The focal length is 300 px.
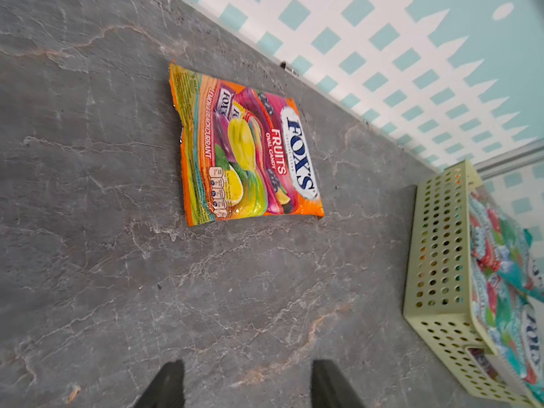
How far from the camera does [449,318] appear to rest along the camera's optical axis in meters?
0.369

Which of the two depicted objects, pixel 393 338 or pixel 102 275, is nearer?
pixel 102 275

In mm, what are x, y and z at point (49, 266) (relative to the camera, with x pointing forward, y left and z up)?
(163, 133, -35)

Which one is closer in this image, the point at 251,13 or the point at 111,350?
the point at 111,350

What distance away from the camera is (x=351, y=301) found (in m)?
0.348

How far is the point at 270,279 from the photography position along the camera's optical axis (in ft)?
0.907

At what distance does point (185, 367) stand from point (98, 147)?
0.159 meters

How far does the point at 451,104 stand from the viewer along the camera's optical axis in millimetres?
559

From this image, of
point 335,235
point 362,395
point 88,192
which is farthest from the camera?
point 335,235

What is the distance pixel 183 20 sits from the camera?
0.302 m

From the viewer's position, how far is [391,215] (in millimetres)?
480

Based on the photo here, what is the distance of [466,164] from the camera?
1.704 ft

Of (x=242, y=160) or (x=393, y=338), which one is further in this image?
(x=393, y=338)

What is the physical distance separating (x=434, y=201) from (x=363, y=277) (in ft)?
0.713

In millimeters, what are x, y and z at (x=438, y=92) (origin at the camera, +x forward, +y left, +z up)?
(530, -272, 172)

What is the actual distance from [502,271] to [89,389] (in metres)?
0.498

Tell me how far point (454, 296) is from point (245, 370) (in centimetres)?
27.7

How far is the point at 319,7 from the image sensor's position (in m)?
0.379

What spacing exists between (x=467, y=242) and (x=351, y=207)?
0.152 m

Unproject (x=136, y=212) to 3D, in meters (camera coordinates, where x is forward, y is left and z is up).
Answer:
(0.210, 0.100, -0.006)

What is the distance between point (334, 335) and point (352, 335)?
32mm

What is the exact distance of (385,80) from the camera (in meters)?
0.495

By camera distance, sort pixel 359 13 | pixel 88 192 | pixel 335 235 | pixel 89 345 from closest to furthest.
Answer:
pixel 89 345, pixel 88 192, pixel 335 235, pixel 359 13
